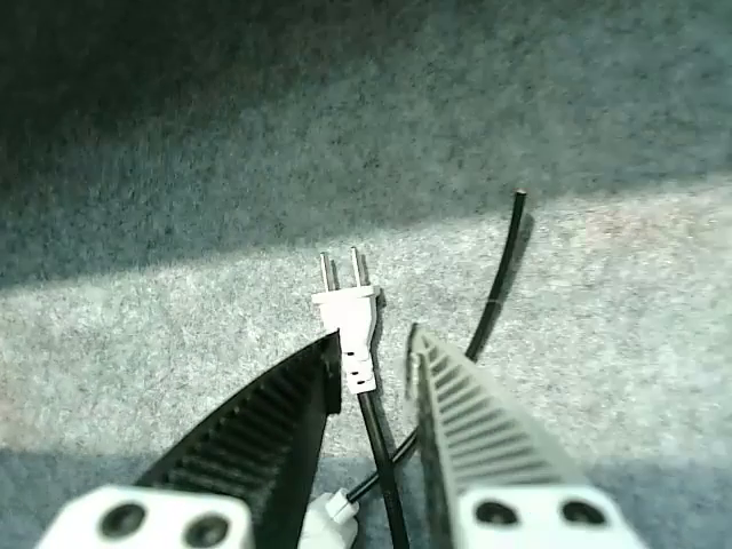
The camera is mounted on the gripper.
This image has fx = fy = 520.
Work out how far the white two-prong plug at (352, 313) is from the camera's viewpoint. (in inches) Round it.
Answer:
8 in
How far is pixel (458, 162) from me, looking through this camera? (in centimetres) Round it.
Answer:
19 cm
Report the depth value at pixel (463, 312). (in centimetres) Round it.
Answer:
18 cm
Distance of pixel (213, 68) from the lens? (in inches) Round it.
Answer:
9 in
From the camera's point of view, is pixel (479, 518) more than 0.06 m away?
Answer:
Yes
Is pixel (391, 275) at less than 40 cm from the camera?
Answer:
Yes
